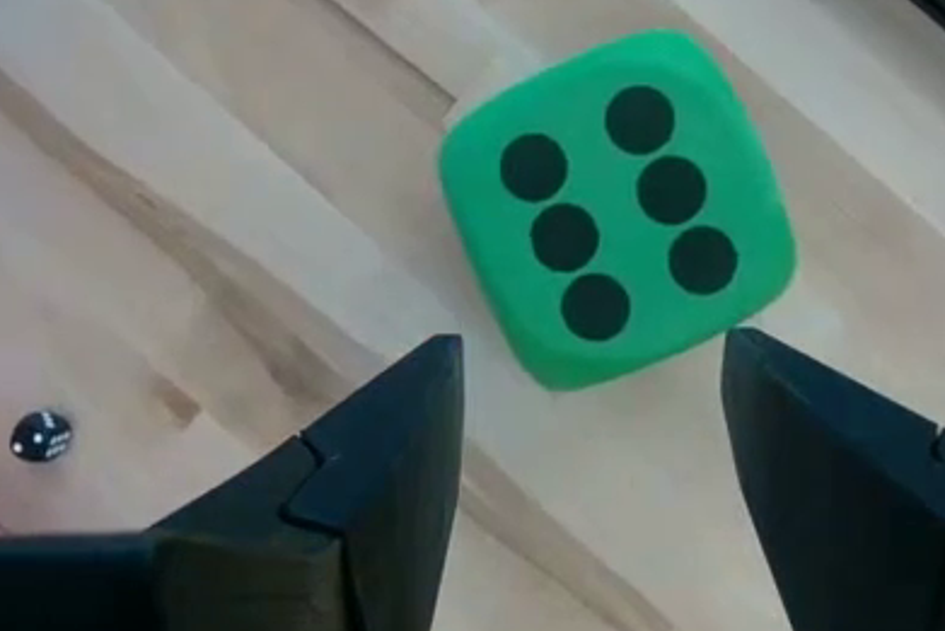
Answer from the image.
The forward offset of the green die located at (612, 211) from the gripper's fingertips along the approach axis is 9.0 centimeters.
